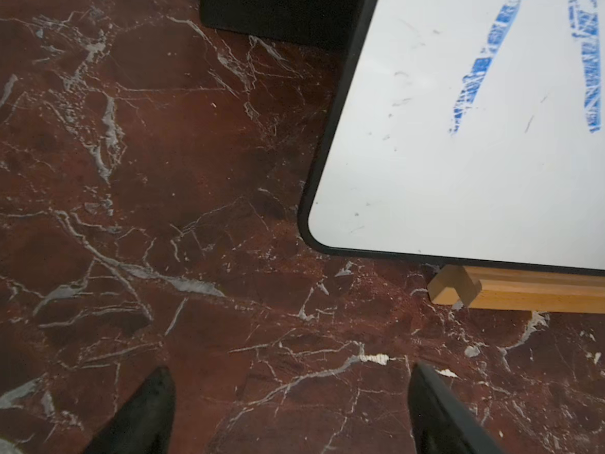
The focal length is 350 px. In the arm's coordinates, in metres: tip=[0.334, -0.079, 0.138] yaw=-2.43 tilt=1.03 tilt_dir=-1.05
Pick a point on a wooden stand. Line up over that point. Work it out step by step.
Wooden stand: pixel (484, 287)
Spot straight below the gripper: (224, 390)
Offset right in the image ≈ 0.137 m
Offset up in the image ≈ 0.049 m
Image right, in the arm's axes = (cos(yaw), sin(yaw)) = (cos(-2.43), sin(-2.43)) = (-0.757, -0.653)
Image up, in the arm's axes = (-sin(yaw), cos(yaw)) = (0.653, -0.757)
Move = offset right · image right + offset up · image up = 0.137 · (-0.757, -0.653) + 0.049 · (0.653, -0.757) = (-0.072, -0.127) m
Goal = tip + move = (0.334, -0.079) + (-0.072, -0.127) = (0.262, -0.206) m
Distance to move = √((-0.072)² + (-0.127)²) = 0.146 m
Already lined up (within 0.02 m)? 0.146 ≥ 0.02, so no
